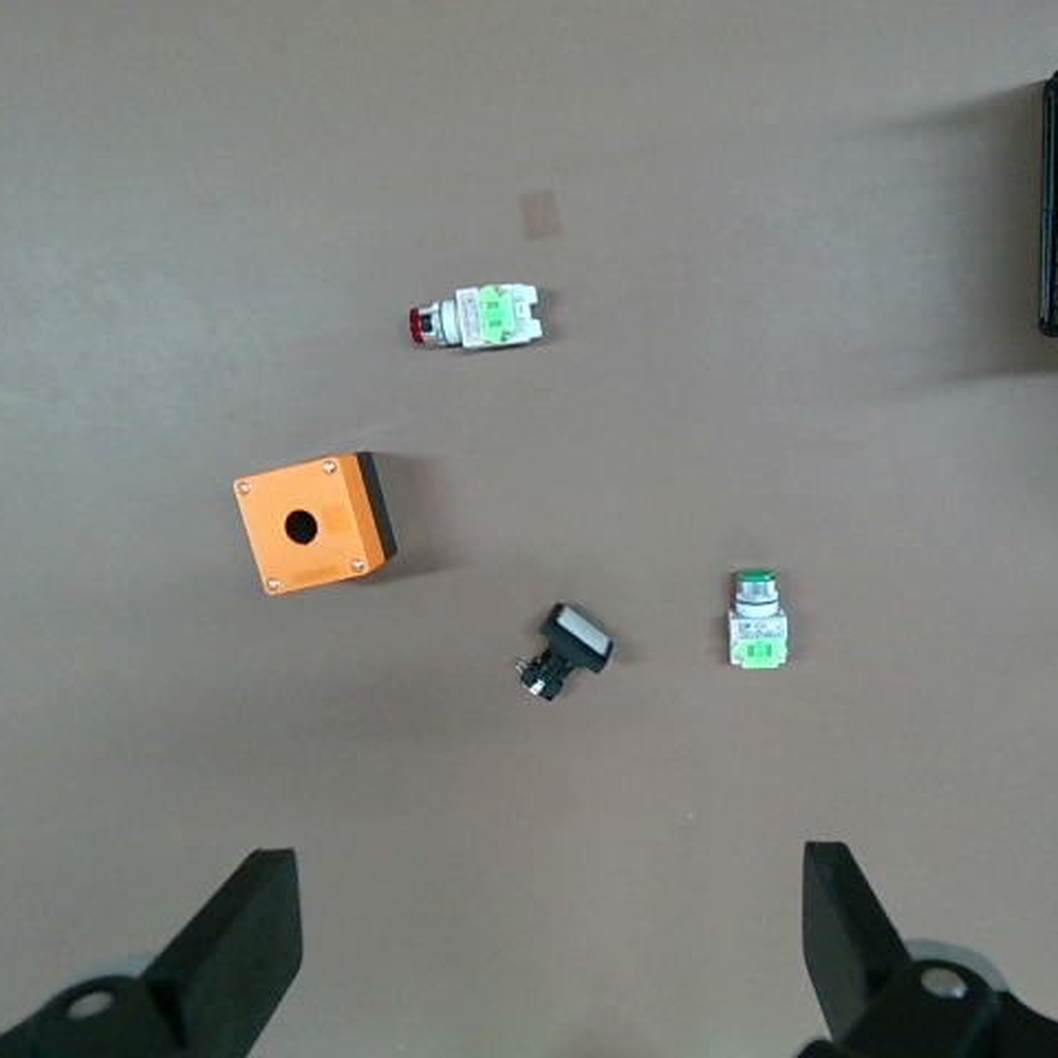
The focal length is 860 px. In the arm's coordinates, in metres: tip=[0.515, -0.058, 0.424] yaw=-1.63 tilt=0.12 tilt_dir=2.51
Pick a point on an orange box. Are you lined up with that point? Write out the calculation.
Orange box: pixel (318, 516)
Spot straight below the gripper: (635, 513)
Error right in the image ≈ -0.195 m
Error up in the image ≈ 0.010 m
Image right, in the arm's axes = (cos(yaw), sin(yaw)) = (cos(-1.63), sin(-1.63)) = (-0.059, -0.998)
Image up, in the arm's axes = (-sin(yaw), cos(yaw)) = (0.998, -0.059)
Move = error right · image right + error up · image up = -0.195 · (-0.059, -0.998) + 0.010 · (0.998, -0.059) = (0.021, 0.194) m
Goal = tip + move = (0.515, -0.058) + (0.021, 0.194) = (0.536, 0.136) m
Distance to move = √(0.021² + 0.194²) = 0.195 m
Lined up (within 0.02 m)? 0.195 ≥ 0.02, so no
